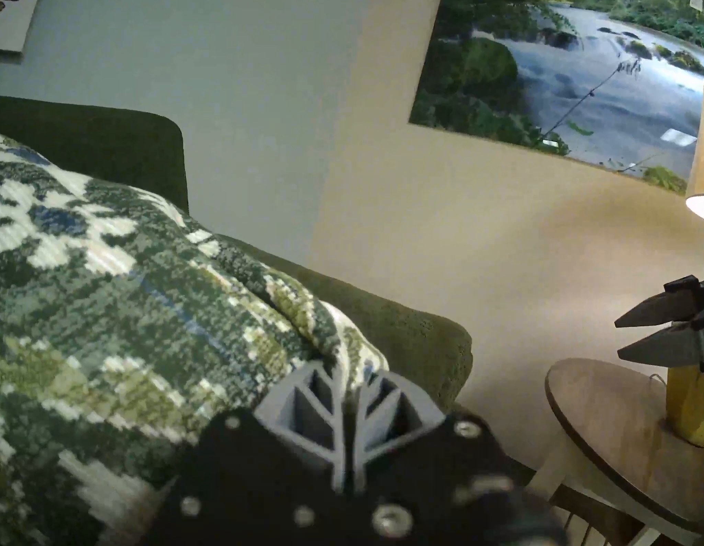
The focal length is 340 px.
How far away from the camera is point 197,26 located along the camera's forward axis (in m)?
0.815

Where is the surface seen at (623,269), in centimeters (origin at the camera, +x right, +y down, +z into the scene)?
(89.6, -1.0, 100.0)

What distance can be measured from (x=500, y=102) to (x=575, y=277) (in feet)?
2.207

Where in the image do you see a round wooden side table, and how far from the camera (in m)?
(626, 439), 0.519 m

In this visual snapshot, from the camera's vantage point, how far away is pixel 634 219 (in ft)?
3.160

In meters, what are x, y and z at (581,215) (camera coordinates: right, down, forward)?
(0.774, -0.193, 1.050)

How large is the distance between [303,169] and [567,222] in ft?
3.362

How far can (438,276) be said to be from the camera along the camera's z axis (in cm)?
135.2

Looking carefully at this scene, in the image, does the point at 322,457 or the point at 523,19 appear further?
the point at 523,19

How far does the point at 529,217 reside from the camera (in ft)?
3.746

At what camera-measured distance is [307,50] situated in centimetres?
115.2

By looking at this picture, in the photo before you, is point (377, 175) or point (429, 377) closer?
point (429, 377)

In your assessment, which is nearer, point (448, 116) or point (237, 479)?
point (237, 479)

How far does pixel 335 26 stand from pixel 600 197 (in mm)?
1159

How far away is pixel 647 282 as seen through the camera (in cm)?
96.1

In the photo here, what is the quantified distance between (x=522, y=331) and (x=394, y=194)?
2.427ft

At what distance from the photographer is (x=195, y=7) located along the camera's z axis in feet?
2.563

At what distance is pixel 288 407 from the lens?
0.094m
